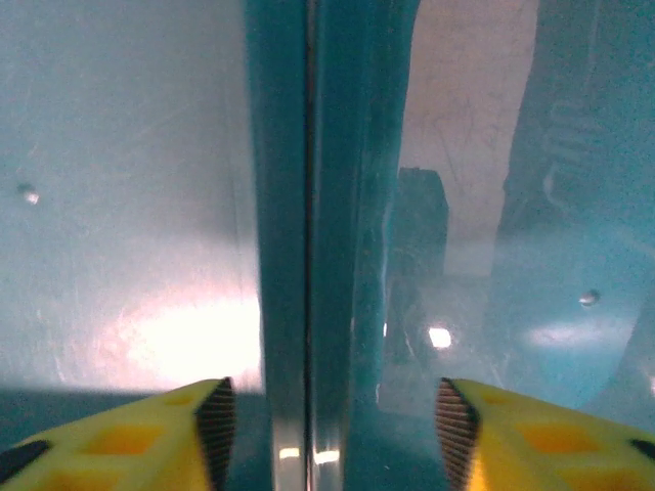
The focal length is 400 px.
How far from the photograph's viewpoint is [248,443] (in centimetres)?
14.7

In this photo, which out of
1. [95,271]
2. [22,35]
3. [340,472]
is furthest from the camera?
[340,472]

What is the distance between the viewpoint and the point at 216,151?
10.7 centimetres

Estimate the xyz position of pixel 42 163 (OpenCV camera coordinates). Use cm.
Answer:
(-7.9, -2.4, 10.9)

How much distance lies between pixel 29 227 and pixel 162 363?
59 mm

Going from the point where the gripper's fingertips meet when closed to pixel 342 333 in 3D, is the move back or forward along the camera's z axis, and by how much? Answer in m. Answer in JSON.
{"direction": "forward", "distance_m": 0.033}

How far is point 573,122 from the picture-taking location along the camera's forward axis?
103 millimetres

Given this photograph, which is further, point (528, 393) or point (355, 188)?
point (528, 393)

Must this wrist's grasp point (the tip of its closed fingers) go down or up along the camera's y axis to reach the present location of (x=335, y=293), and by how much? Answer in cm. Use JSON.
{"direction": "up", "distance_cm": 2.2}

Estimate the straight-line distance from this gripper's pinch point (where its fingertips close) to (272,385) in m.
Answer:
0.046

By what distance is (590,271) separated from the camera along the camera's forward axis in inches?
4.72

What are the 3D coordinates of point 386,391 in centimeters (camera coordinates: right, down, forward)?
(2.0, 4.9, 13.7)

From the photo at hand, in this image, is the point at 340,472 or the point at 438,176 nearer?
the point at 438,176

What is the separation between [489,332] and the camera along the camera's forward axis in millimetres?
129

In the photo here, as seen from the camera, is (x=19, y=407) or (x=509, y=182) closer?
(x=509, y=182)

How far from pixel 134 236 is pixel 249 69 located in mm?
60

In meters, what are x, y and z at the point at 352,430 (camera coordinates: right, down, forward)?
(0.008, 0.065, 0.144)

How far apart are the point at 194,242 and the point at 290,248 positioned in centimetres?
2.9

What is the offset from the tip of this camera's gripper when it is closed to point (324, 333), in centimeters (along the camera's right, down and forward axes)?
(-0.3, -0.8, 3.2)

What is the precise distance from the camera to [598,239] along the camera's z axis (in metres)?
0.116

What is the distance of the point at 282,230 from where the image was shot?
11.3 centimetres

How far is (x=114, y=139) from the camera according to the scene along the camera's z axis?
0.348 feet

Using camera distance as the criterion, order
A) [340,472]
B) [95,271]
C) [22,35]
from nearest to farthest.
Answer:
[22,35] < [95,271] < [340,472]

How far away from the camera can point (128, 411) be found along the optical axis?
73 mm

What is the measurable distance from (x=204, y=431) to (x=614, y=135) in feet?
0.401

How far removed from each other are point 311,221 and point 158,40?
5.8 cm
